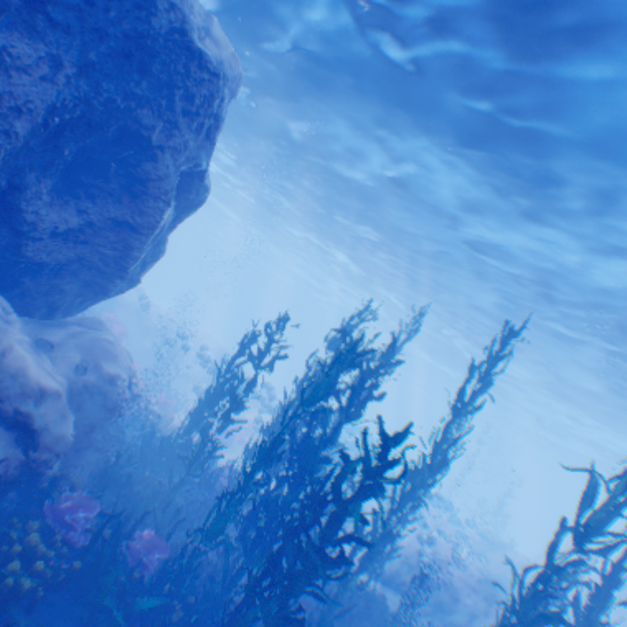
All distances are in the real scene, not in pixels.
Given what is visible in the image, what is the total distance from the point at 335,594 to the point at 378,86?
12158 millimetres

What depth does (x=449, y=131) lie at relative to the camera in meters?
14.3

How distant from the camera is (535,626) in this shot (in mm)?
9143

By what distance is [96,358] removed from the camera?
10.7 meters

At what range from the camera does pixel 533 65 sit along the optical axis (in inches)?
411

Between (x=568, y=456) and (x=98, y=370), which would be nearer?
(x=98, y=370)

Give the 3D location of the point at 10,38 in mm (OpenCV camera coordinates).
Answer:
(-4586, -4160, 7011)

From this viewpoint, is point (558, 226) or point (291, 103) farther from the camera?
point (291, 103)

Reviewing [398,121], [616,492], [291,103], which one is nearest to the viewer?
[616,492]

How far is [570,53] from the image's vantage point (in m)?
9.71

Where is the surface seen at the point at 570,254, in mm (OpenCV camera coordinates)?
(7493, -1891, 16954)

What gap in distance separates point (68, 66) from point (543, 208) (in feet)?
41.8

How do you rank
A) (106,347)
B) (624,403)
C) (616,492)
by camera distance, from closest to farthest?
1. (616,492)
2. (106,347)
3. (624,403)

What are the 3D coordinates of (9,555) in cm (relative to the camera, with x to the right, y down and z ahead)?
(-457, 357, 775)

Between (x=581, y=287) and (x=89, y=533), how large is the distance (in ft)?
53.6

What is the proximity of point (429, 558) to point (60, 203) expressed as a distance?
19.0 metres

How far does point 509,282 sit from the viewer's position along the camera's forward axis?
22.1m

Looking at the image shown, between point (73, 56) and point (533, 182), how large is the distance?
11592 mm

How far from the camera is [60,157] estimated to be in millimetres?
8867

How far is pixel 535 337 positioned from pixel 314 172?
12894 millimetres

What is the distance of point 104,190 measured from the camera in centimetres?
1008

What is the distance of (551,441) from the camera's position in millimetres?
52485

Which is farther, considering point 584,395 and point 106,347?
point 584,395
